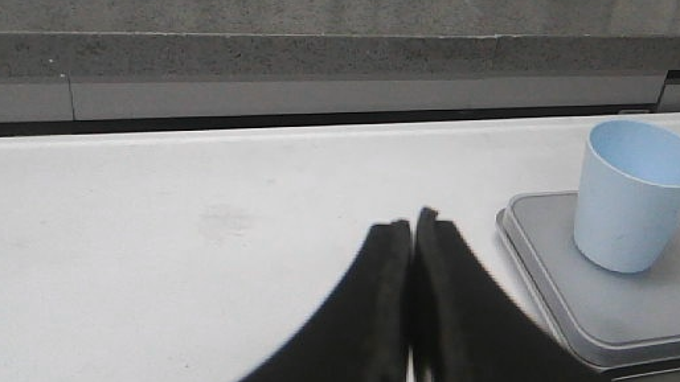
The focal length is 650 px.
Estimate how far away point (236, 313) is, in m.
0.416
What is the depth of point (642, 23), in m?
0.694
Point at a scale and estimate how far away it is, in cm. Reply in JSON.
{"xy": [676, 329], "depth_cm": 40.2}
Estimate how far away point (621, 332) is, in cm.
39.4
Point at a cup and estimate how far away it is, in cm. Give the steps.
Position in the image: (640, 160)
Edge pixels: (618, 271), (654, 125)
Span in pixels = sqrt((654 - 618)^2 + (271 - 125)^2) = 150 px
Real span: about 10.2 cm
Depth = focal length * real span / span in pixels = 650 * 10.2 / 150 = 44.2 cm
